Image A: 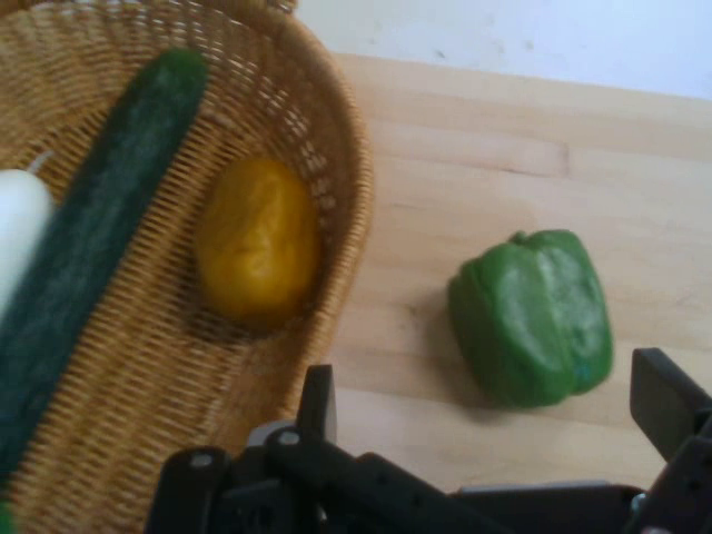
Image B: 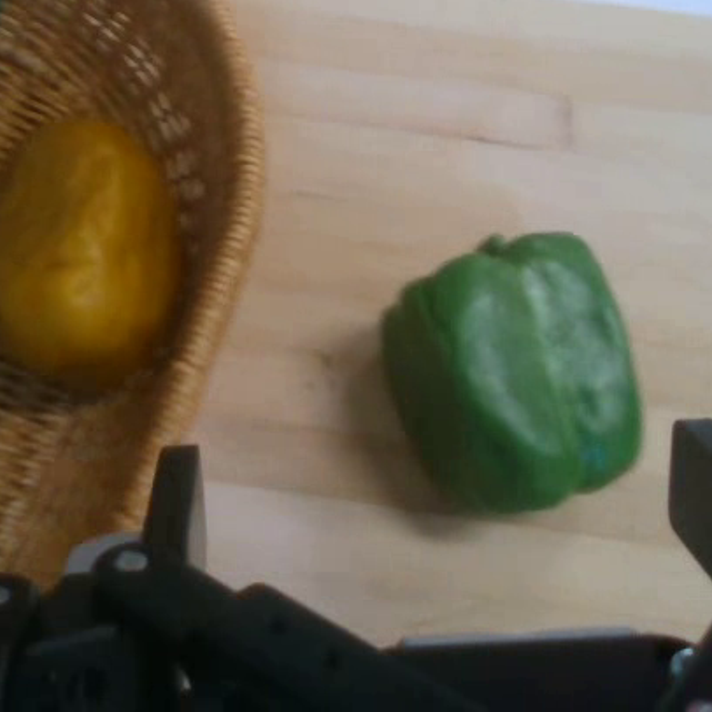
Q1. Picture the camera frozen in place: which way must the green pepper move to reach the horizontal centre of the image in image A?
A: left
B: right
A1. A: left

